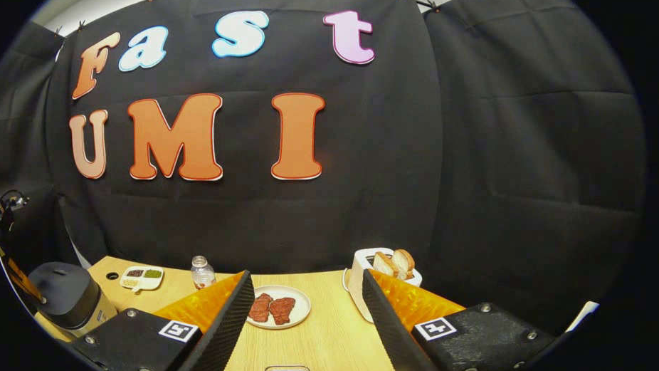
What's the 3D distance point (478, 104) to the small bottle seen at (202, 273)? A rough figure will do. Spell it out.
thirty-nine inches
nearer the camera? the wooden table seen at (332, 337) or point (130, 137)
the wooden table seen at (332, 337)
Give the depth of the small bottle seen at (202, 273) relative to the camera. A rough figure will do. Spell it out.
seventeen inches
